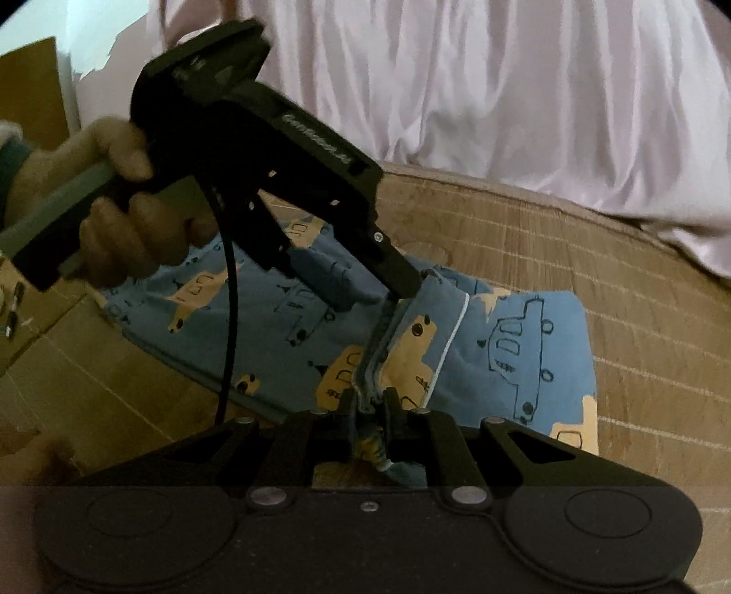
1. Give me the depth of pixel [178, 51]. (in cm)
The depth is 10.9 cm.
2. Estimate the distance between the camera and pixel [467, 513]. (in cm)
About 4.9 cm from the camera.
3. Depth reading at pixel [386, 115] (cm)?
It's about 49.8 cm away.
4. How do pixel [216, 395] and pixel [489, 532] compare, which is closer to the camera?
Looks like pixel [489, 532].
